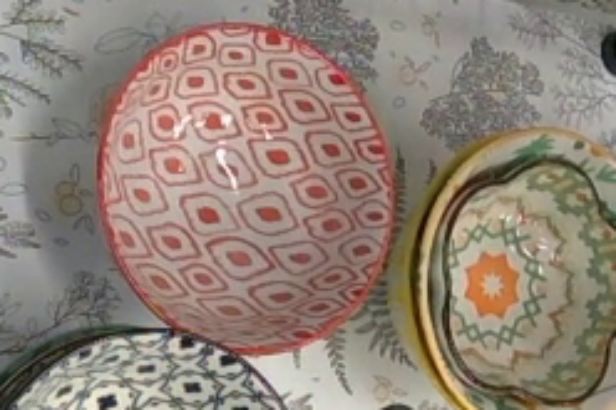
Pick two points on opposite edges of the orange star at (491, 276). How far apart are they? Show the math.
Real size ≈ 2.6 cm
Edge pixels: (491, 254), (491, 316)
Apparent size = 316 - 254 = 62 px
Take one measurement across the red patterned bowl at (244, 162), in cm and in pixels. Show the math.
Real size ≈ 10.8 cm
Edge pixels: (103, 188), (393, 188)
Apparent size = 393 - 103 = 290 px
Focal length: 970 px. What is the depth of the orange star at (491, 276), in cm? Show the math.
Distance from the camera = focal length · real size / apparent size = 970 · 2.6 / 62 = 40.7 cm
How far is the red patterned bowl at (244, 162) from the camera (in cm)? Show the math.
Distance from the camera = focal length · real size / apparent size = 970 · 10.8 / 290 = 36.1 cm
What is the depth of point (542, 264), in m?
0.416
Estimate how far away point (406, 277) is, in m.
0.367
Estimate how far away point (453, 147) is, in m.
0.443
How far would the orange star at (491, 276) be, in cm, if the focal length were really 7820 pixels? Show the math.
Distance from the camera = focal length · real size / apparent size = 7820 · 2.6 / 62 = 327.9 cm
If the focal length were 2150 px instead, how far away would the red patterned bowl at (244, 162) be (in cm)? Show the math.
Distance from the camera = focal length · real size / apparent size = 2150 · 10.8 / 290 = 80.1 cm
